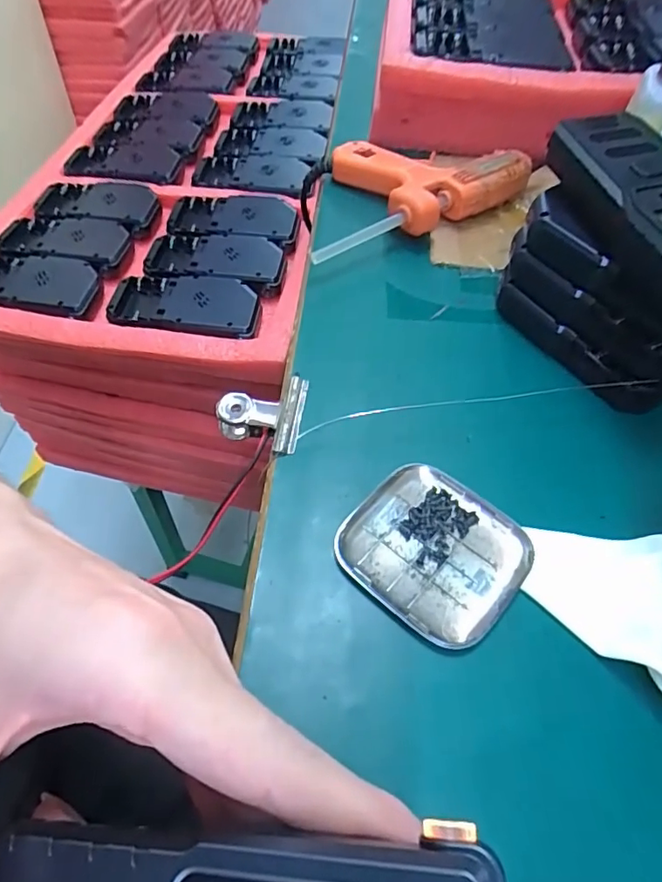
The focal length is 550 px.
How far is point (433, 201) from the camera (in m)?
0.38
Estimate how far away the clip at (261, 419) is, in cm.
29.5
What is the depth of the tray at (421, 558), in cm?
24.4
